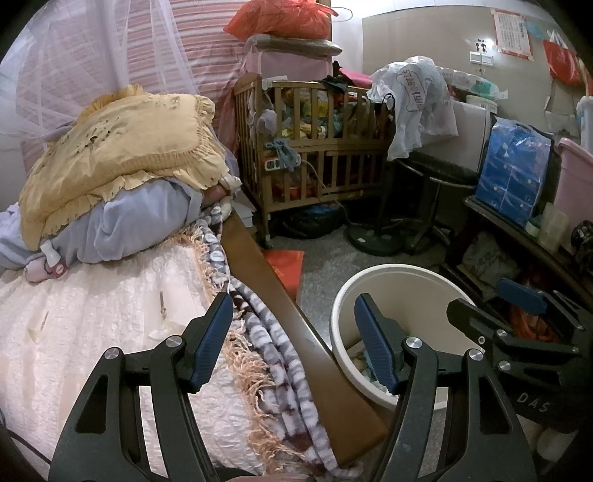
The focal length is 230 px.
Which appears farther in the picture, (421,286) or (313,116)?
(313,116)

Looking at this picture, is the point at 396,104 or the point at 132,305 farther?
the point at 396,104

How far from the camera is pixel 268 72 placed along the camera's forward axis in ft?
3.167

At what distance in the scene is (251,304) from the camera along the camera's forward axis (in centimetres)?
30.5

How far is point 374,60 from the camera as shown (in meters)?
1.447

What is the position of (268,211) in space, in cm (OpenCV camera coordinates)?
(-12.0, -15.0, 111.2)

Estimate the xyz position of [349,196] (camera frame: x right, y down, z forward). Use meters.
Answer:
(0.316, -0.257, 1.253)

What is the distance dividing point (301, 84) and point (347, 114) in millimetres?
289

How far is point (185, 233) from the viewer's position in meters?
0.453

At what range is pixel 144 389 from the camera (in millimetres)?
189

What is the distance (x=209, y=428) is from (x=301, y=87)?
3.648ft

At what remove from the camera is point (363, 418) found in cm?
18.0

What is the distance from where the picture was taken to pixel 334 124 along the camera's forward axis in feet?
3.290

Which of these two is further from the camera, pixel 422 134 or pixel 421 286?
pixel 422 134

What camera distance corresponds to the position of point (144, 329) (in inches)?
10.86

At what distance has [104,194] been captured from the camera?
1.174 feet

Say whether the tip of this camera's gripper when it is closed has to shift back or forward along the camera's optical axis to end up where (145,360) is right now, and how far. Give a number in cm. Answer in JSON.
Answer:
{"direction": "back", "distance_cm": 6.5}

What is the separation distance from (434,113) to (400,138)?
23.5cm

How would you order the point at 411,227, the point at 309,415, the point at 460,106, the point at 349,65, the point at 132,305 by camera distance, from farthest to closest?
1. the point at 349,65
2. the point at 411,227
3. the point at 460,106
4. the point at 132,305
5. the point at 309,415

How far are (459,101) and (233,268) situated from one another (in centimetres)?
129.0

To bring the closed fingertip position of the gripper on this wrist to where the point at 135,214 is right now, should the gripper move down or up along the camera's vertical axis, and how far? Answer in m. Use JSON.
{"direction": "up", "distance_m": 0.088}

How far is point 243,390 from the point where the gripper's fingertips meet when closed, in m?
0.153

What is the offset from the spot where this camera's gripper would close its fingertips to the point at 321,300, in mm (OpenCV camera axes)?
(117, 207, 792)

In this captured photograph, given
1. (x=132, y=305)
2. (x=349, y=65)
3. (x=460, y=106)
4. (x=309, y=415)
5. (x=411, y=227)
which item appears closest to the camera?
(x=309, y=415)

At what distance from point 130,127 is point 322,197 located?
38.29 inches

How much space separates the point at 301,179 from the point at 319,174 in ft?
0.324

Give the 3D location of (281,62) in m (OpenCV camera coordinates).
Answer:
(-0.066, -0.968, 0.956)
